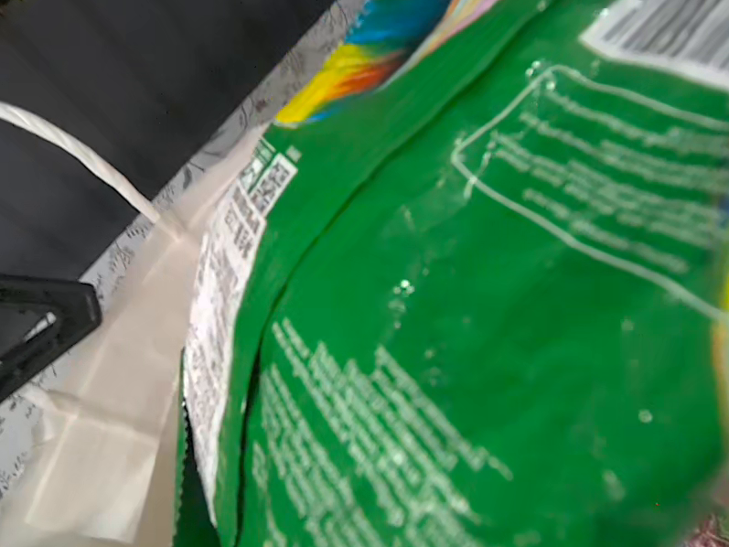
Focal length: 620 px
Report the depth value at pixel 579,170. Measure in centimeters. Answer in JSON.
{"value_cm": 7.9}
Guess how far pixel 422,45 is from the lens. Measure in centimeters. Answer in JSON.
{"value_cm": 11.6}
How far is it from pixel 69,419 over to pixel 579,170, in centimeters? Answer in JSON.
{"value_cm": 20.5}
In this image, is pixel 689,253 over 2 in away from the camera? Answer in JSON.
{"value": true}
